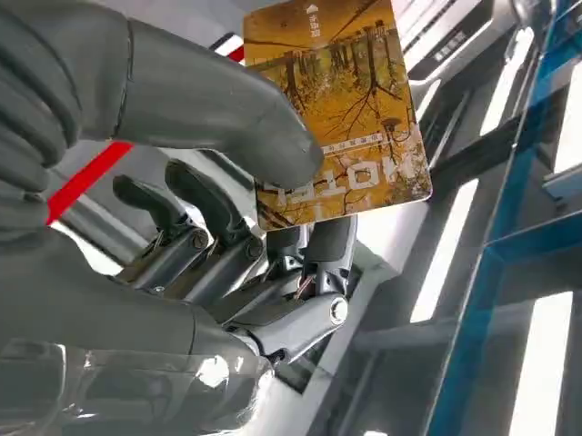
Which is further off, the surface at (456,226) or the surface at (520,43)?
the surface at (520,43)
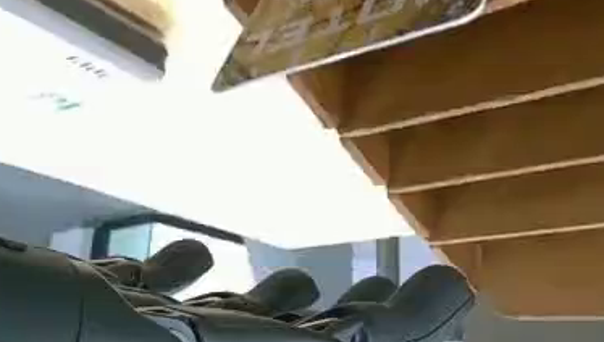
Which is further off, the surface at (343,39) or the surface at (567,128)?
the surface at (567,128)
